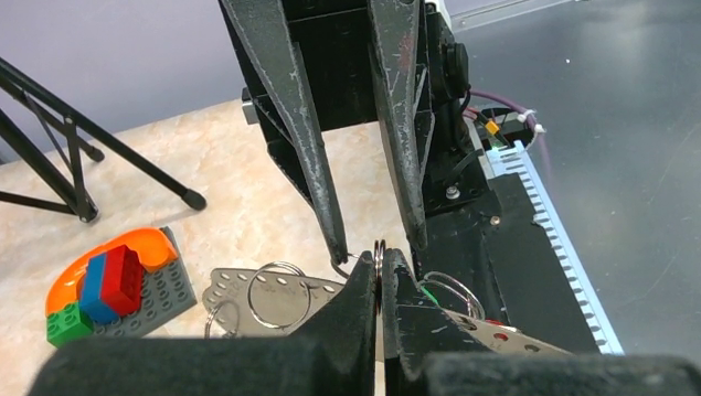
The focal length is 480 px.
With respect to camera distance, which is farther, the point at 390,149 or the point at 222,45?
the point at 222,45

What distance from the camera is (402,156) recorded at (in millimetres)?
145

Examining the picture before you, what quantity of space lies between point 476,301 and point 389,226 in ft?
0.41

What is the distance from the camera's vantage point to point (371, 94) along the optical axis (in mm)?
199

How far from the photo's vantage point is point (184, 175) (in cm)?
63.7

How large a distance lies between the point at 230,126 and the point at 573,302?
52.3cm

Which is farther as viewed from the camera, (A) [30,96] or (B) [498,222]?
(A) [30,96]

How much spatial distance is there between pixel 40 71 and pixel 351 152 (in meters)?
0.55

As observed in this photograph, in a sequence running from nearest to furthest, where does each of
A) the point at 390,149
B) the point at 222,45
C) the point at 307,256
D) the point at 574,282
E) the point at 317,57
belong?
1. the point at 390,149
2. the point at 317,57
3. the point at 574,282
4. the point at 307,256
5. the point at 222,45

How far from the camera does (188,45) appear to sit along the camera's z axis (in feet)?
2.44

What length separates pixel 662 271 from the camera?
1.111 feet

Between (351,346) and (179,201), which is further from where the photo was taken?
(179,201)

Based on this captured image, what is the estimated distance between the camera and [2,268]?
1.989ft

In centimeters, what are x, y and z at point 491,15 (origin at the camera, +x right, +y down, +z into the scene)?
(21.0, -27.0, 69.3)

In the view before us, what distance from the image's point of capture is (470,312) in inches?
14.28

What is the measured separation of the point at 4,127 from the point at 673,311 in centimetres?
63.8

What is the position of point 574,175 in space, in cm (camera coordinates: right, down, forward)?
(21.0, -2.1, 43.2)

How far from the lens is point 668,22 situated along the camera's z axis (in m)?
0.56

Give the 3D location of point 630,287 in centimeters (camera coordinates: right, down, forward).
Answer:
(20.8, 6.6, 33.9)

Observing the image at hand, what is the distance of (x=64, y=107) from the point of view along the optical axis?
490 mm

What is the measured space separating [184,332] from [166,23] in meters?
0.49

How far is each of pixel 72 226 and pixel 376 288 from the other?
2.067 ft

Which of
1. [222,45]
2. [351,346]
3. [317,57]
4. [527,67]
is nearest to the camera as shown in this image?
[351,346]
